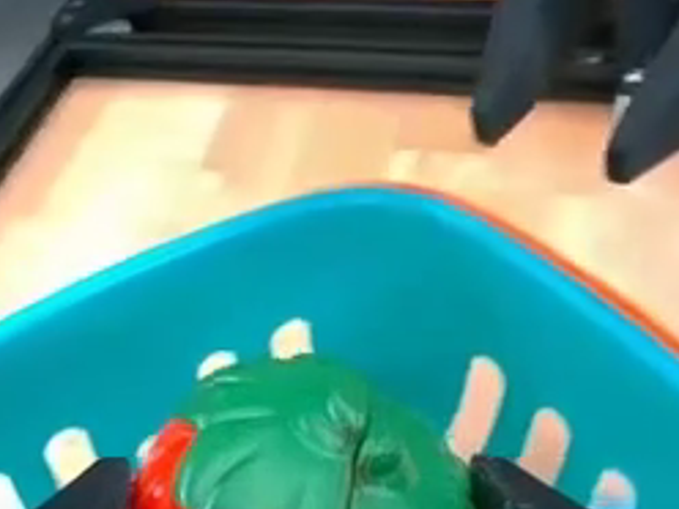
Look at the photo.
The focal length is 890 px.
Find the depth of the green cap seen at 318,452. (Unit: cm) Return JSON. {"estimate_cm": 8.8}
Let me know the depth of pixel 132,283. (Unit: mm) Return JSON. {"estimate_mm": 241}
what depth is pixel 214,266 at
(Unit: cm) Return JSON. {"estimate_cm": 25.4}
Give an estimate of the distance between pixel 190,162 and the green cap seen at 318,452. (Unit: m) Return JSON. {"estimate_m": 0.378}
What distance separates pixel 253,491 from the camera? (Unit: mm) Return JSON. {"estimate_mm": 84}
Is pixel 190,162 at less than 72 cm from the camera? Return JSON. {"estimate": true}
